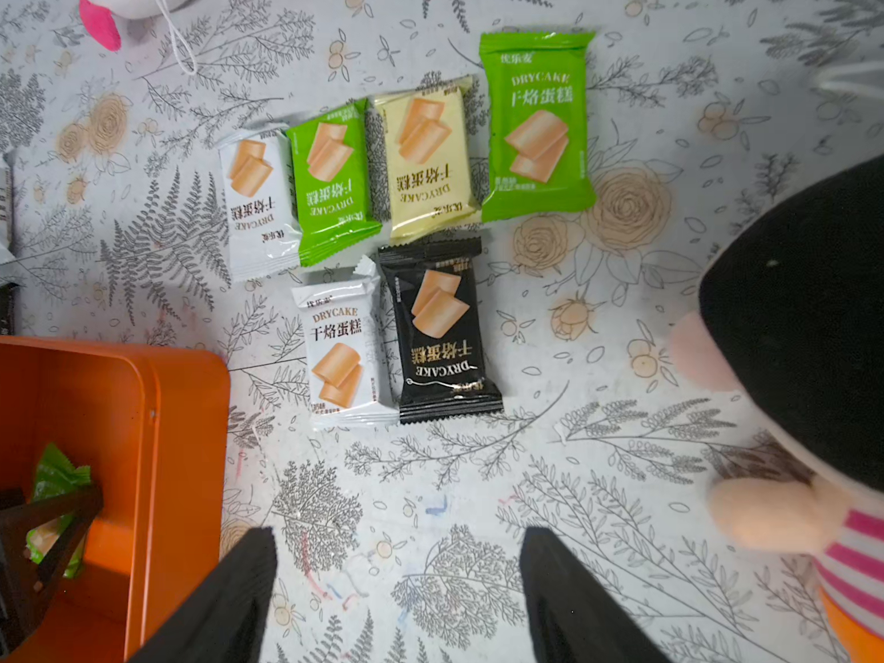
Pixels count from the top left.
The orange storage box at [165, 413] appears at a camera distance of 207 mm.
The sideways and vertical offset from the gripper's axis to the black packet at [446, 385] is 23 mm to the right and 22 mm down.
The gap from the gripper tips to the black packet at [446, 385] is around 105 mm.
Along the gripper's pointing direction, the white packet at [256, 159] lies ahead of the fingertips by 188 mm.
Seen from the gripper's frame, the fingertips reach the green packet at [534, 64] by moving 64 mm to the right, 112 mm up and 156 mm forward.
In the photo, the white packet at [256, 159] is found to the left of the gripper.
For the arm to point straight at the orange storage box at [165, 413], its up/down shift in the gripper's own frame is 42 mm down.
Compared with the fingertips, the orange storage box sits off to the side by 127 mm to the left.
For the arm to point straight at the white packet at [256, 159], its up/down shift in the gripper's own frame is 70 mm up.
